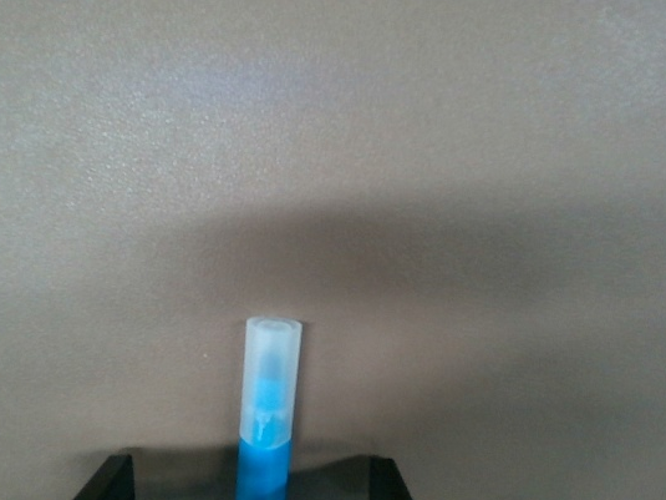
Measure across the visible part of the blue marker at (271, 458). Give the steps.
Actual size ≈ 1.6 cm
Opposite edges: (238, 456), (290, 460)
Apparent size = √((290 - 238)² + (460 - 456)²) = 52 px
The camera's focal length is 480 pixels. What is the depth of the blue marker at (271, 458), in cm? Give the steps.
Depth = focal length × actual size / apparent size = 480 × 1.6 / 52 = 14.8 cm
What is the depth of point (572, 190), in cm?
13.2
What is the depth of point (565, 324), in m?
0.14
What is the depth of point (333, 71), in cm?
12.8
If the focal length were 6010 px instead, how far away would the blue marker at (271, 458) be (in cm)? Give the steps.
Depth = focal length × actual size / apparent size = 6010 × 1.6 / 52 = 184.9 cm
